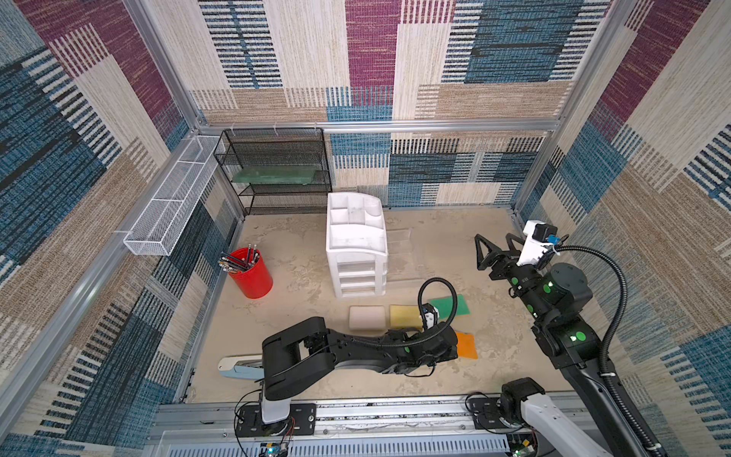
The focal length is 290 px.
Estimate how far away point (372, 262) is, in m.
0.823
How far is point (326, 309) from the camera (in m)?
0.954
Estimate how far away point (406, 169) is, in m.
1.128
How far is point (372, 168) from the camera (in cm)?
112.5
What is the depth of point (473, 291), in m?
0.992
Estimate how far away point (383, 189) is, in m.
1.198
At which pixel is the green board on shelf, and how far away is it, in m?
(305, 176), 0.951 m
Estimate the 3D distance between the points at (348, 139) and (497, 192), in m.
0.667
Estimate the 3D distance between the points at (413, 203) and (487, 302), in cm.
51.4
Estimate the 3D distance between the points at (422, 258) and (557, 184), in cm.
54.1
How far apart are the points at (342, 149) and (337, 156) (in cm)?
3.7
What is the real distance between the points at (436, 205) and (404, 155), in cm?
30.3
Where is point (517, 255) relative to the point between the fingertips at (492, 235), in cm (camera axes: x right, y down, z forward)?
1.0, 3.9, -9.3
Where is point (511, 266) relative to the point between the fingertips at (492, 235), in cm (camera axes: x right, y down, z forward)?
0.4, 6.3, -8.2
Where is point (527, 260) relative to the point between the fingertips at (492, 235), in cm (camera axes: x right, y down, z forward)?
3.5, 5.0, -8.5
